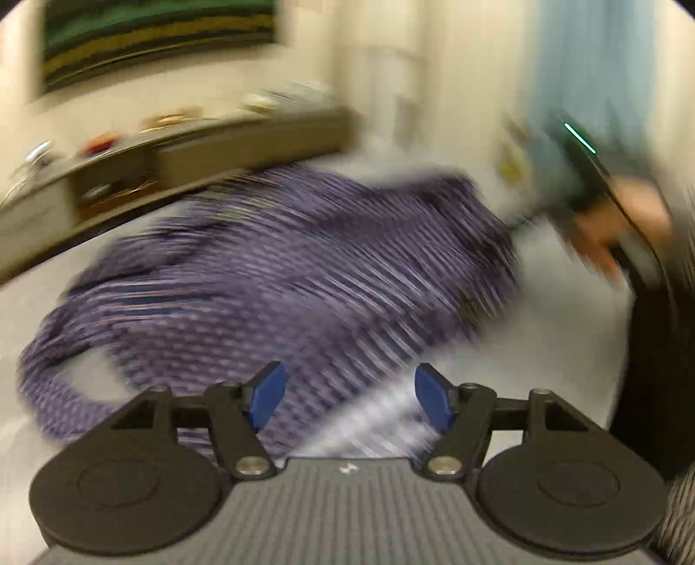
Input: Please determine how far apart the point at <239, 172> and the point at <296, 84> are.
[A] 3.65 meters [B] 1.67 meters [C] 0.77 meters
Output: C
Input: In terms of depth, which comes first from the camera: the point at <509, 490> or the point at <239, 172>?
[A] the point at <509, 490> [B] the point at <239, 172>
Output: A
Input: I'd like to know the distance between the point at <137, 127> and the point at <91, 255>.
[A] 2.19 meters [B] 1.50 meters
Output: B
